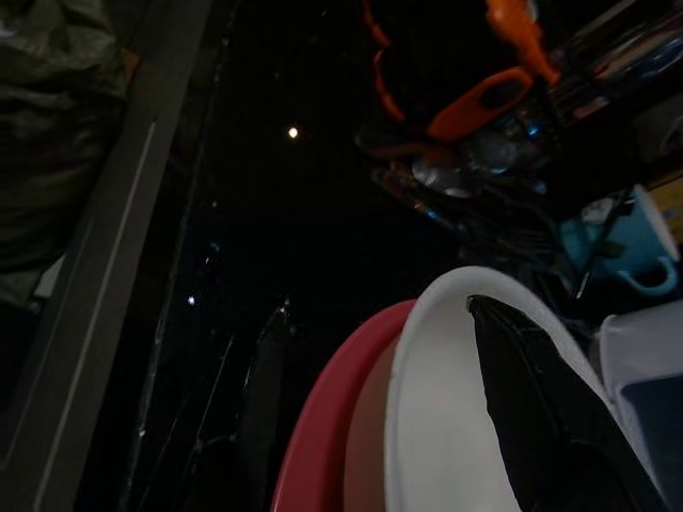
Question: How much more depth does the white plate located at (x=444, y=428) have than the red plate located at (x=319, y=428) in cm? Number only.
Answer: 4.3

Question: How much more depth does the spot at (x=612, y=197) have than the spot at (x=222, y=63) in cm? Number only.
Answer: 23.4

Question: How much more depth does the spot at (x=493, y=104) have than the spot at (x=219, y=259) in cm? Number only.
Answer: 12.3

Question: How much more depth does the spot at (x=596, y=62) have than the spot at (x=538, y=264) in cm? Number only.
Answer: 7.3

Question: the depth at the spot at (x=672, y=182) in cm? Number only.
Answer: 45.7

